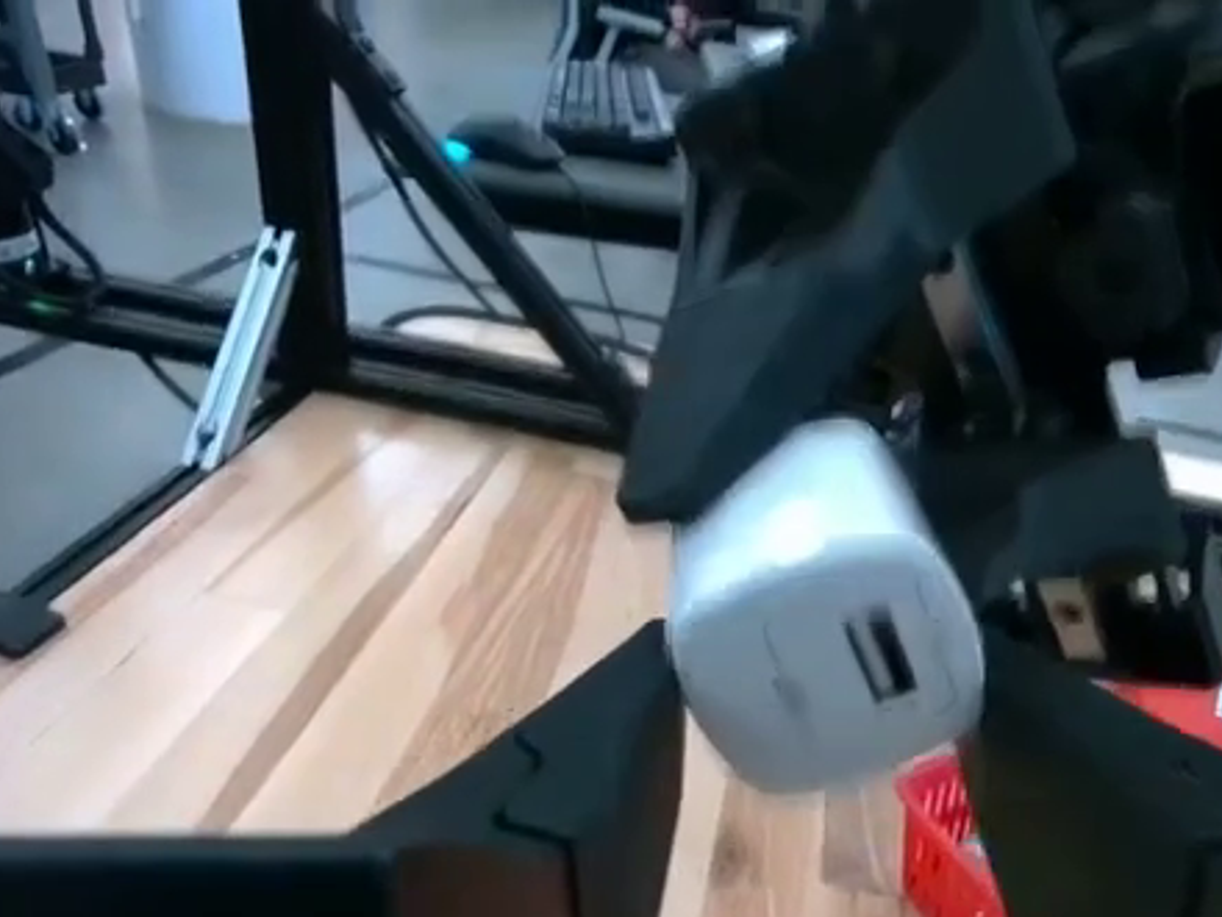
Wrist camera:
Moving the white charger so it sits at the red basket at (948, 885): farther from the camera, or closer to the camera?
farther
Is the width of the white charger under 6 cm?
Yes
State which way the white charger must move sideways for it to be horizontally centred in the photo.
left
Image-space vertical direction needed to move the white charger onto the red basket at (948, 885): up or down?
down
